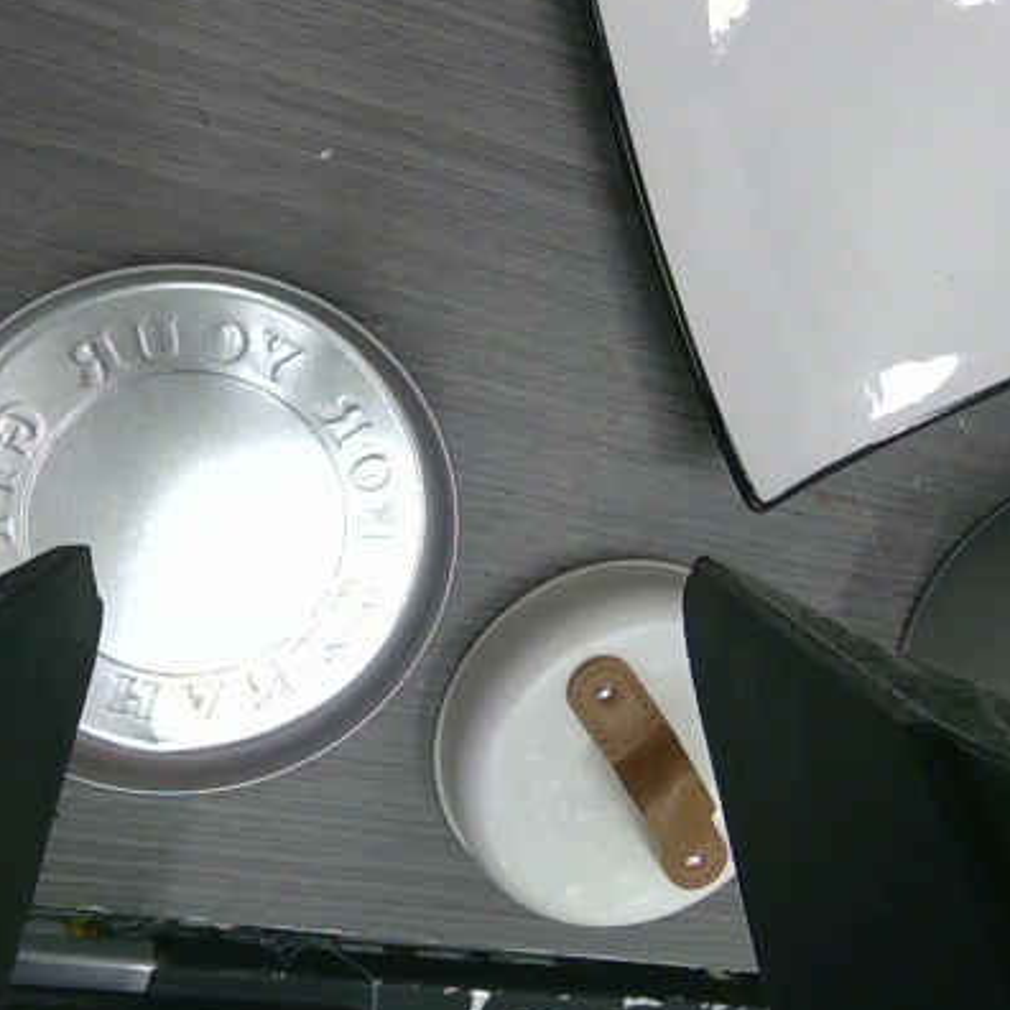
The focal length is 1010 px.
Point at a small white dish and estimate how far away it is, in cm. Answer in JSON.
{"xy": [536, 804], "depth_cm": 27.3}
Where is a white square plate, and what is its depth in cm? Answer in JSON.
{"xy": [916, 85], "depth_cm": 26.6}
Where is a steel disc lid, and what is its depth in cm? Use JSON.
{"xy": [195, 422], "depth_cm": 25.5}
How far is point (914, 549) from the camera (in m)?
0.311
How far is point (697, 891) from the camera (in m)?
0.294
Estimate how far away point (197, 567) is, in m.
0.263
